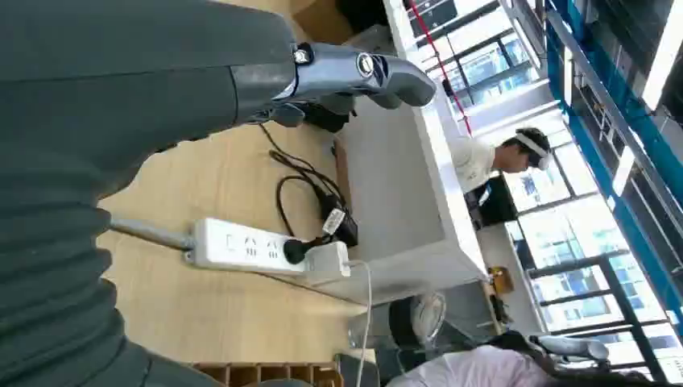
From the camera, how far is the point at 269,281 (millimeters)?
490
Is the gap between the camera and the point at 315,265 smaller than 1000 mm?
yes
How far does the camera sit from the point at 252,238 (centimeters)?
44.6
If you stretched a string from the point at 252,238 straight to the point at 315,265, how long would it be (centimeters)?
10.7
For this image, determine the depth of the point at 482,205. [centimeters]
307.3
